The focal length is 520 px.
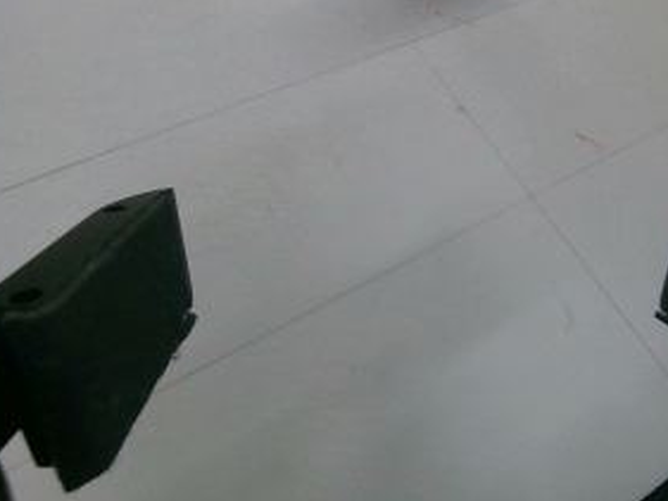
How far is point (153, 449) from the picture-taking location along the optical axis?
0.159m

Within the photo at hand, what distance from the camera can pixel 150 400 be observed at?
16.5 cm

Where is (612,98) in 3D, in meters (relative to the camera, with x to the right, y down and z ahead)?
(0.126, -0.069, 0.221)

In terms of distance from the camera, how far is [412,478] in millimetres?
155

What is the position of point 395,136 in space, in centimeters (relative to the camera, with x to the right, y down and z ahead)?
(2.6, -4.6, 21.0)

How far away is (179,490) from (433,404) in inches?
3.16

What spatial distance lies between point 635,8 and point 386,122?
0.152 m

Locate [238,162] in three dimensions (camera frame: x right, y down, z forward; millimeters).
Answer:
(-35, -33, 202)

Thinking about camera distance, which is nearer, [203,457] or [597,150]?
[203,457]

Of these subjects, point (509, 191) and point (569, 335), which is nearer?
point (569, 335)

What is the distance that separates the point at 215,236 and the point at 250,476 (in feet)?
0.267

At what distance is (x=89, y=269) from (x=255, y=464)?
10.6cm

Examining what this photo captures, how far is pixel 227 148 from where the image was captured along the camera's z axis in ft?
0.673

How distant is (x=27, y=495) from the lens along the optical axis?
0.505ft

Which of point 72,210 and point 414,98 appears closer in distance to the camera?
point 72,210

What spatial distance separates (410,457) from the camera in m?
0.158

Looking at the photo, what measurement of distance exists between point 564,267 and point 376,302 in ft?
0.239

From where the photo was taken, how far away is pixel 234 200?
0.195 m

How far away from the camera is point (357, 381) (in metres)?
0.168

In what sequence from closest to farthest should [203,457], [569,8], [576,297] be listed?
[203,457] < [576,297] < [569,8]

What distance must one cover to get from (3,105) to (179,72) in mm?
65

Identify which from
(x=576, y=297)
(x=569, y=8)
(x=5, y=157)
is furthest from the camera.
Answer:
(x=569, y=8)

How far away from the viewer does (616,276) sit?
18.4cm
